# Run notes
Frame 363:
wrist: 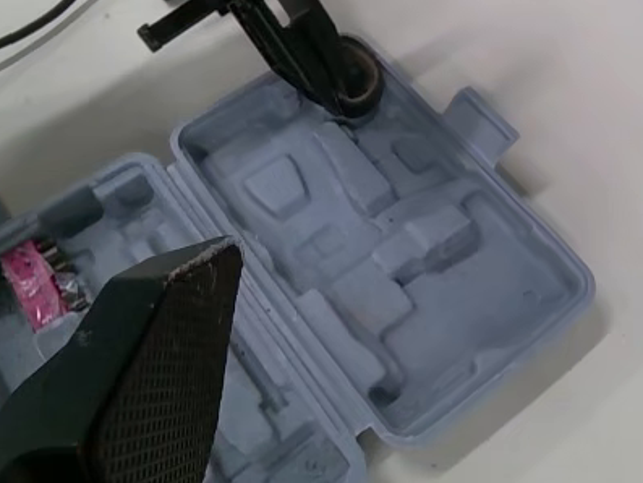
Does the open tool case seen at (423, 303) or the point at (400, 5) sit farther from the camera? point at (400, 5)
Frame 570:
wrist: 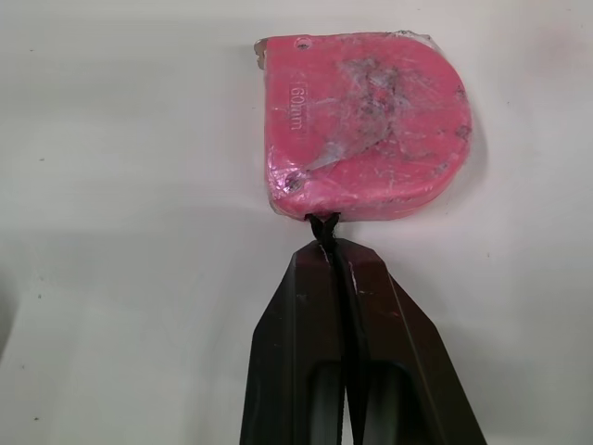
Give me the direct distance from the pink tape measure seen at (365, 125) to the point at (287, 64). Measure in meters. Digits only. 0.030
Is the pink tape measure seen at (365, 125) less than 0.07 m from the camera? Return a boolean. false
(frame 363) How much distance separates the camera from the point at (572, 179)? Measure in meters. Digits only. 0.324
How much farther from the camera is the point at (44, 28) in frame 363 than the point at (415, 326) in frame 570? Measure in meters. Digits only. 0.345
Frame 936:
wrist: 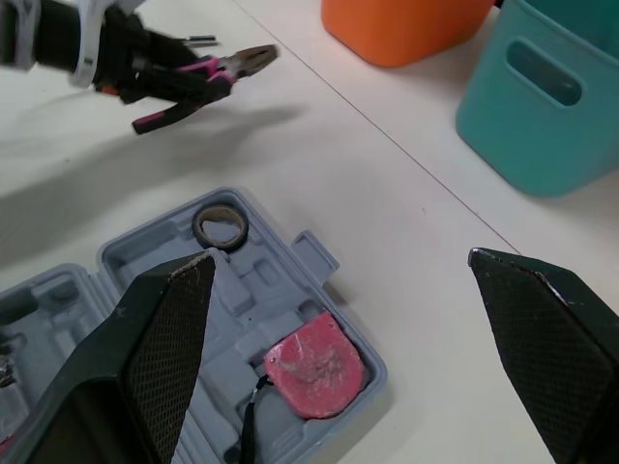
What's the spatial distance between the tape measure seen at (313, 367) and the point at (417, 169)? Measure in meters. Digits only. 0.246
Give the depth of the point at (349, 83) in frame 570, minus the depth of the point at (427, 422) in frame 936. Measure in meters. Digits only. -0.158
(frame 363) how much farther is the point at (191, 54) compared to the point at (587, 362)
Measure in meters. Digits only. 0.103
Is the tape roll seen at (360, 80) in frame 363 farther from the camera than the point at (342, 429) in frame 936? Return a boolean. true
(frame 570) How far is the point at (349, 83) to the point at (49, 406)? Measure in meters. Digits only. 0.120
